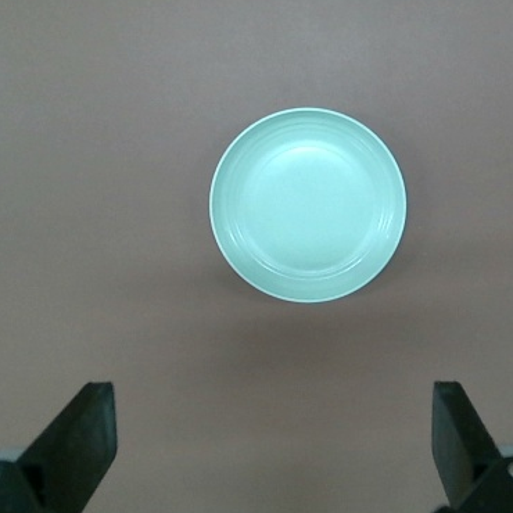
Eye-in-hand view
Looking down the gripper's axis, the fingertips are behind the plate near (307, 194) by 0.396 metres.
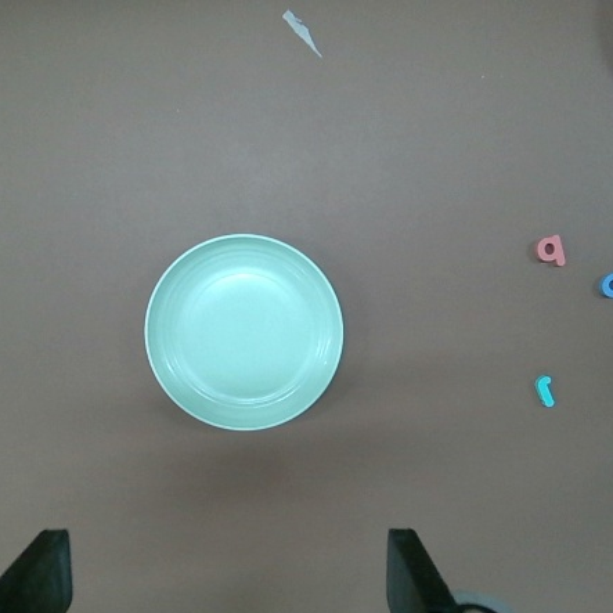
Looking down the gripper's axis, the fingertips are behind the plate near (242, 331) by 0.392 metres.
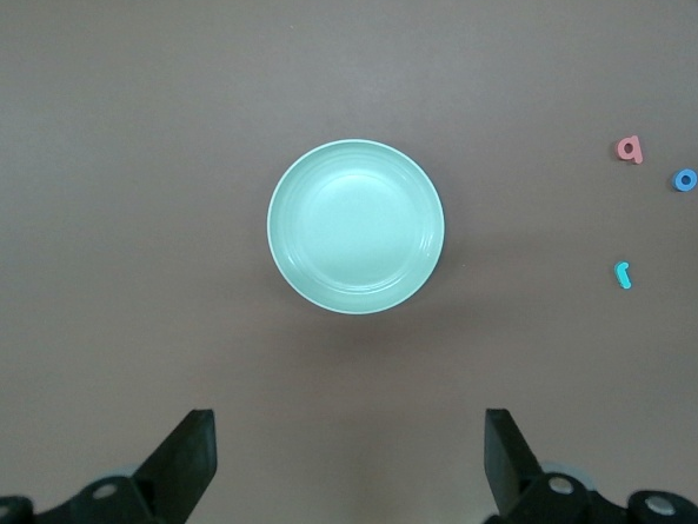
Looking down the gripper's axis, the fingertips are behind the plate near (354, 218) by 0.368 metres.
